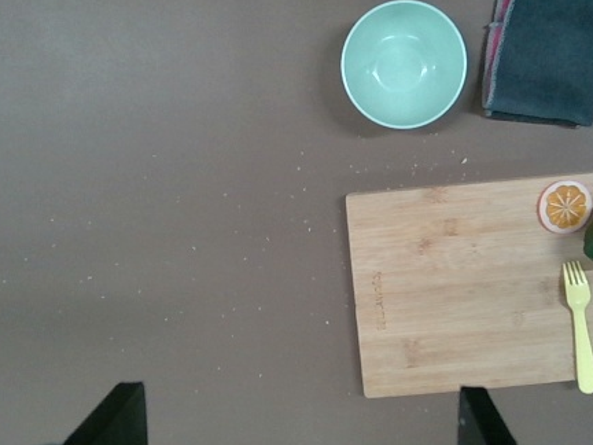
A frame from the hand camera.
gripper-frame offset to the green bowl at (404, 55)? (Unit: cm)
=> 7.8 centimetres right, then 16.8 centimetres up, then 40.1 centimetres forward
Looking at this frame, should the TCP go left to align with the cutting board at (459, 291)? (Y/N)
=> N
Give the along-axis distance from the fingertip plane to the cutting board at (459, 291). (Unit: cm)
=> 41.4 centimetres
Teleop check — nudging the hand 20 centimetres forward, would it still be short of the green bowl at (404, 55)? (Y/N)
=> Y
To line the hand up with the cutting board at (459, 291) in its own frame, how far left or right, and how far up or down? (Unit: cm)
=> 14.3 centimetres right, then 8.4 centimetres down
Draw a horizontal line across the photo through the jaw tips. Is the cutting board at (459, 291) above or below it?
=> above
